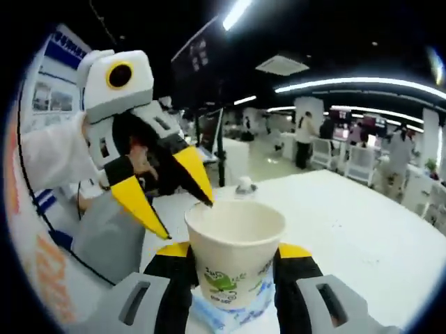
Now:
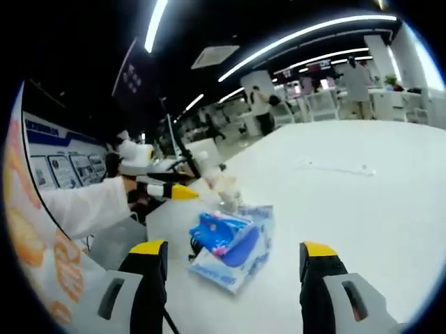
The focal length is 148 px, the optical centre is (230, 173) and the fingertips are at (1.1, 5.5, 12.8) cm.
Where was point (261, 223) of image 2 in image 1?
[270, 280]
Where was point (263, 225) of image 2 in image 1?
[271, 283]
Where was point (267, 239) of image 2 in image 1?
[269, 299]
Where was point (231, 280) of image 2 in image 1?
[220, 325]
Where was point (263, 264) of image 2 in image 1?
[255, 318]
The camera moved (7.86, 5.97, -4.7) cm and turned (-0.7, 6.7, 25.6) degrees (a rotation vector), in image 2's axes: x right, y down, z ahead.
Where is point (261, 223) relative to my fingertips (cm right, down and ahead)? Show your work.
Same point in image 1: (270, 280)
Lens distortion: too large to triangulate
Depth by eye: about 31.6 cm
Right of the camera: about 7.1 cm
Down from the camera: about 11.4 cm
Offset = (right, down, depth) - fingertips = (7.1, 11.4, 31.6) - (1.1, 5.5, 12.8) = (6.0, 5.9, 18.8) cm
Between the fingers? no
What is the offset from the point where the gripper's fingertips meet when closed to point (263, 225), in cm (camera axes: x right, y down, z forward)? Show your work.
Same point in image 1: (271, 283)
Lens distortion: too large to triangulate
Depth by eye: about 30.9 cm
Right of the camera: about 7.5 cm
Down from the camera: about 11.6 cm
Offset = (right, down, depth) - fingertips = (7.5, 11.6, 30.9) - (1.1, 5.5, 12.8) = (6.4, 6.1, 18.1) cm
Between the fingers? no
